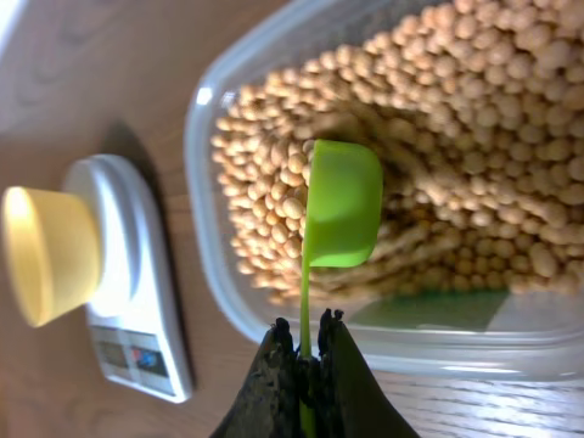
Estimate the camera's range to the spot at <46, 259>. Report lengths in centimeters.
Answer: 29.1 centimeters
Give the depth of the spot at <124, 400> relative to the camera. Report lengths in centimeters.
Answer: 42.9 centimeters
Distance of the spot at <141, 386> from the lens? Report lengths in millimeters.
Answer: 363 millimeters
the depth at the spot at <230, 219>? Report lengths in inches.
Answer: 6.7 inches
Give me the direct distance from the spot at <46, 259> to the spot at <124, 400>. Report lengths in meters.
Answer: 0.217 meters
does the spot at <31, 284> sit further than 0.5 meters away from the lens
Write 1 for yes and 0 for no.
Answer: 0
